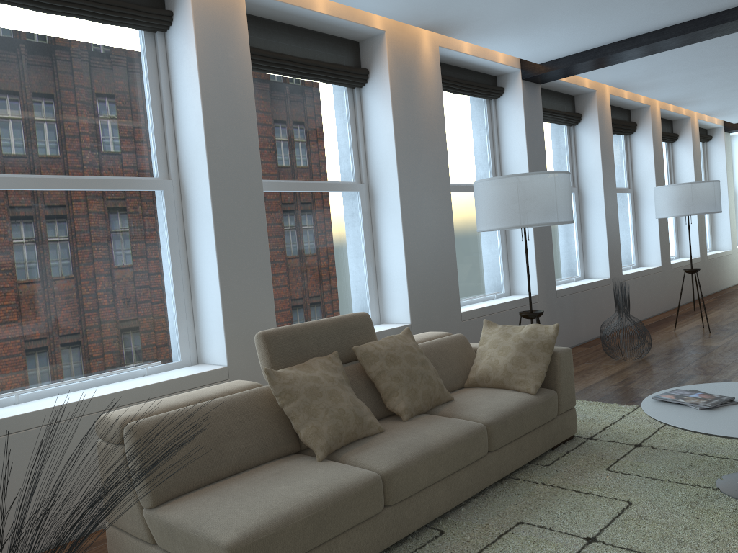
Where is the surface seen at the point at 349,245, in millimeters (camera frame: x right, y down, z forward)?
(-153, -246, 5125)

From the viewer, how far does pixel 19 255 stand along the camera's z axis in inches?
132

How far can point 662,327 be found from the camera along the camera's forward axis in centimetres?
794

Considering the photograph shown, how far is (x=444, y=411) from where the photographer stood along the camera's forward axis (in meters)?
3.49

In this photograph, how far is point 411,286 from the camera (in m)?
5.14

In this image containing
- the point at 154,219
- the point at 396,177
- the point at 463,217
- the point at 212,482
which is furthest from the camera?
the point at 463,217

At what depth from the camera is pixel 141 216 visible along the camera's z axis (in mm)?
3846

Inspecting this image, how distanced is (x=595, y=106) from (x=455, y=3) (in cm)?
398

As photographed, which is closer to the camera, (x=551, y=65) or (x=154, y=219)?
(x=154, y=219)

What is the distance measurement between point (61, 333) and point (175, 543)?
162cm

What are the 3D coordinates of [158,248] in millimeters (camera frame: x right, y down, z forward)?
(-1288, -170, 3919)

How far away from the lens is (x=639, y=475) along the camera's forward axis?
3.29 m

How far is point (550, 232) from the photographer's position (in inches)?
271

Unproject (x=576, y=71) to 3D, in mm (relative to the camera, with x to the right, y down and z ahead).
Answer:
(2082, -2060, 6423)

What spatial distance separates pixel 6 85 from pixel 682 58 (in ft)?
20.6

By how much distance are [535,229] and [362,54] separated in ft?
8.69

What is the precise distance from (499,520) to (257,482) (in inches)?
44.1

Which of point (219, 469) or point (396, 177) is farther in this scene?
point (396, 177)

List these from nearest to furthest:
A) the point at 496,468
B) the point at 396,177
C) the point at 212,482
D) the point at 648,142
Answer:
1. the point at 212,482
2. the point at 496,468
3. the point at 396,177
4. the point at 648,142

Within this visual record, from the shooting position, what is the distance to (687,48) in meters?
6.32

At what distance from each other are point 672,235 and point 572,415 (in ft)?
26.0

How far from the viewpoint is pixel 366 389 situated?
343 centimetres

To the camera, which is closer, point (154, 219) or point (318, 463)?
point (318, 463)
